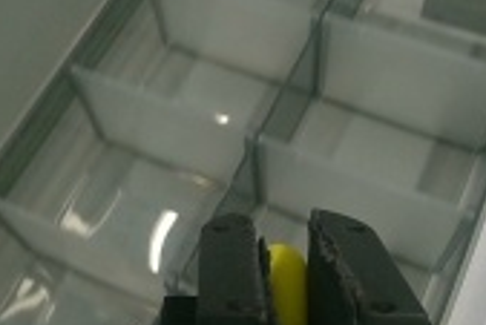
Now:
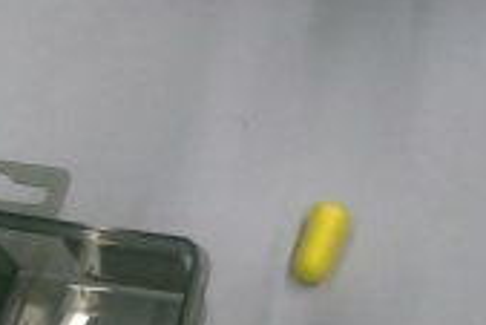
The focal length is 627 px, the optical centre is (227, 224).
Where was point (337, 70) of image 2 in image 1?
out of view
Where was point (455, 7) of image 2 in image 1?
out of view
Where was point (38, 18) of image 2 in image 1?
out of view
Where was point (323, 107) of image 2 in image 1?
out of view
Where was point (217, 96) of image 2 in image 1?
out of view
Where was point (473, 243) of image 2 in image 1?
out of view
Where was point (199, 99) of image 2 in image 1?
out of view
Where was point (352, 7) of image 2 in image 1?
out of view
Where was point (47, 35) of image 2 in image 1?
out of view
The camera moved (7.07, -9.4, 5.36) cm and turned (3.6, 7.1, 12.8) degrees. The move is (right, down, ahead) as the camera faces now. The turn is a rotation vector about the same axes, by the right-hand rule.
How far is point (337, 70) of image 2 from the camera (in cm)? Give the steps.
Same point in image 1: out of view, so can't triangulate
Depth by eye ≈ 23.7 cm
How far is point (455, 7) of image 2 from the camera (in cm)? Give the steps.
Same point in image 1: out of view, so can't triangulate
Depth by eye ≈ 24.7 cm
